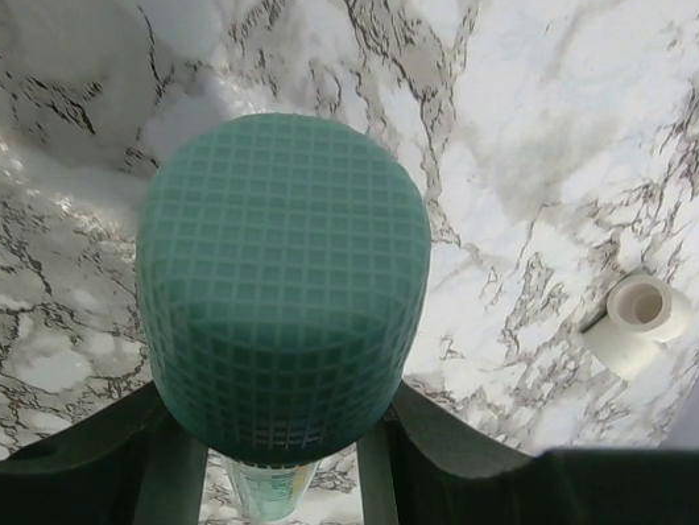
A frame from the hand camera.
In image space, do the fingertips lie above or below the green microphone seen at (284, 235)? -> below
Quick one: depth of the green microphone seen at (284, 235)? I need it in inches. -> approximately 2.9 inches
